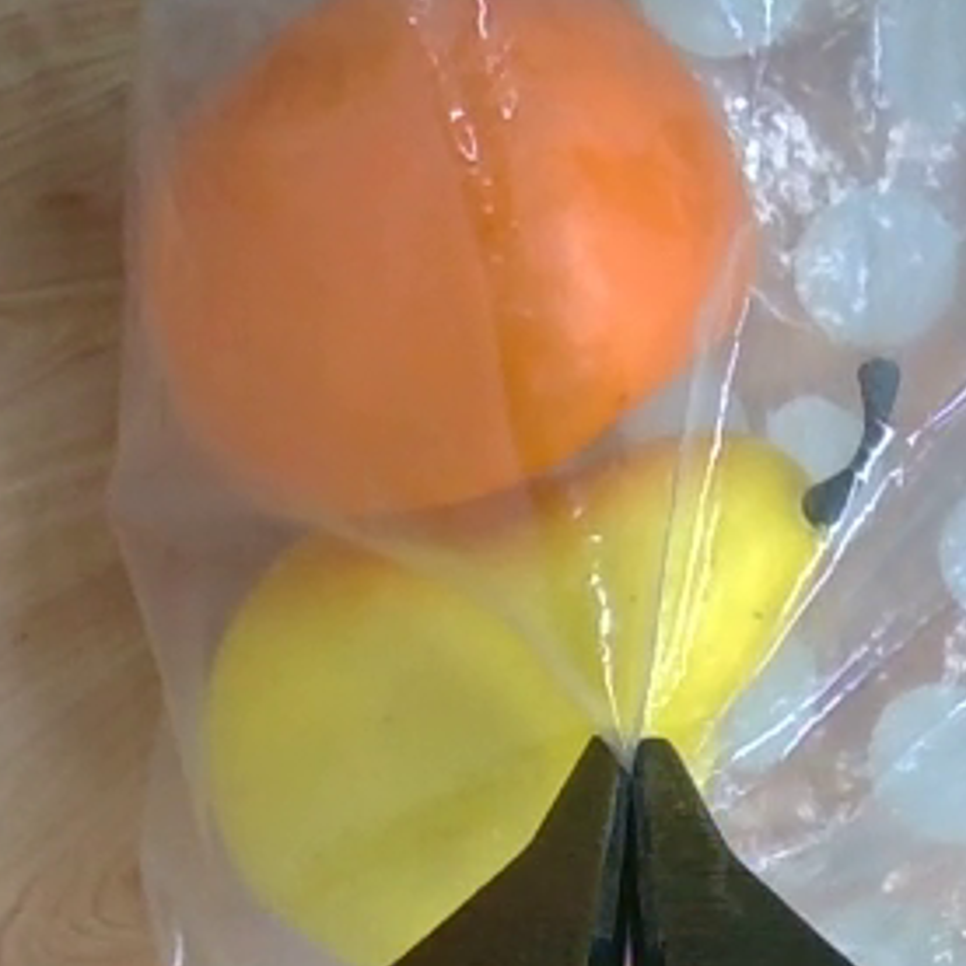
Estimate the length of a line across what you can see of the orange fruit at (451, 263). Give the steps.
Physical size ≈ 6.6 cm
Edges: (270, 43), (594, 438)
Size in the image = √((594 − 270)² + (438 − 43)²) = 511 px
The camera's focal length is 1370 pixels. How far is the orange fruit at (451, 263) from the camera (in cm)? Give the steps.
Depth = focal length × physical size / size in the image = 1370 × 6.6 / 511 = 17.7 cm
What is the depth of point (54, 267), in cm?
20.0
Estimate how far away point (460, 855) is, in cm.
17.4
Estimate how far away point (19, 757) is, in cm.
20.5
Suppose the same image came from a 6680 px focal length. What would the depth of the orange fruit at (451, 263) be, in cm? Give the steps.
Depth = focal length × physical size / size in the image = 6680 × 6.6 / 511 = 86.3 cm
